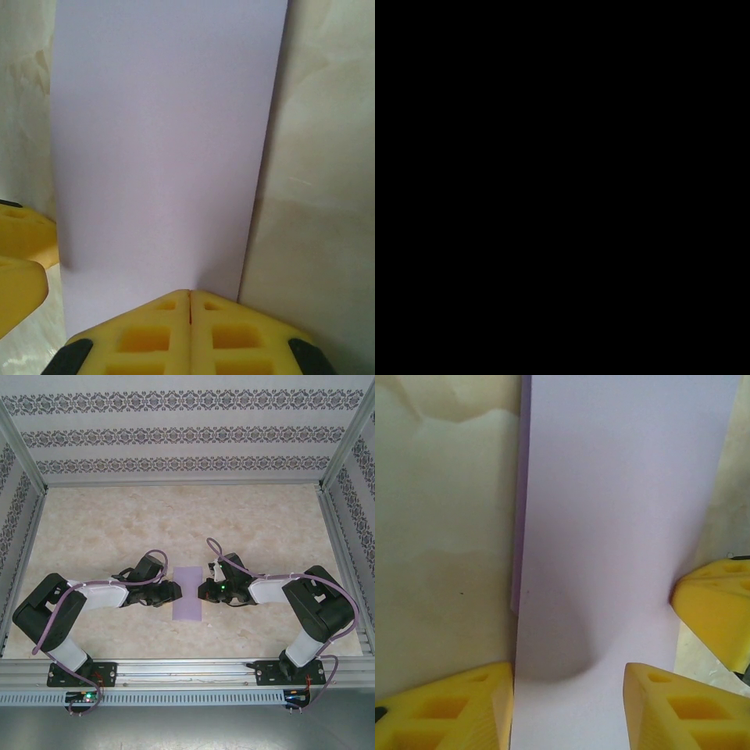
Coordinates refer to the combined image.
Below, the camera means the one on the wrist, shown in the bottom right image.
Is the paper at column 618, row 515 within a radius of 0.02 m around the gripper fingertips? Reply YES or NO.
NO
